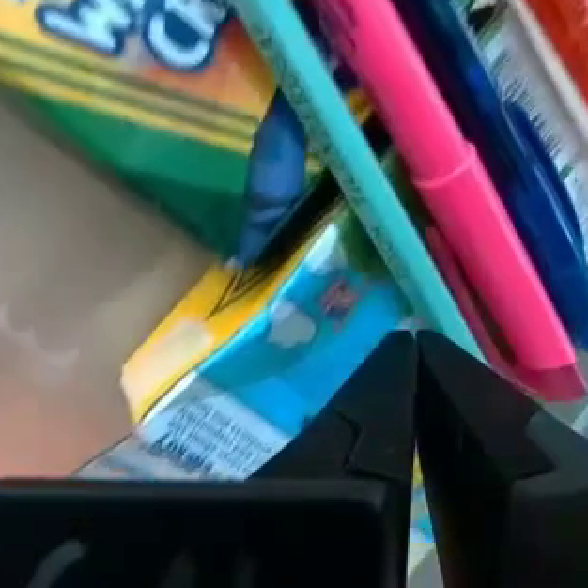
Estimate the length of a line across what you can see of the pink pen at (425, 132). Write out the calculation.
Actual size: about 1.0 cm
Edges: (396, 150), (452, 118)
Apparent size = sqrt((452 - 396)^2 + (150 - 118)^2) = 64 px
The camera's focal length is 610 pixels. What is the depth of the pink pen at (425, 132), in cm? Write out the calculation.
Distance from the camera = focal length * actual size / apparent size = 610 * 1.0 / 64 = 9.5 cm
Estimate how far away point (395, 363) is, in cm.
8.9
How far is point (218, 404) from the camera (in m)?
0.103
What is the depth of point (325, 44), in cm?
9.2
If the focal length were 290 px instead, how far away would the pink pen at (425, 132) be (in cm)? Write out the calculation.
Distance from the camera = focal length * actual size / apparent size = 290 * 1.0 / 64 = 4.5 cm
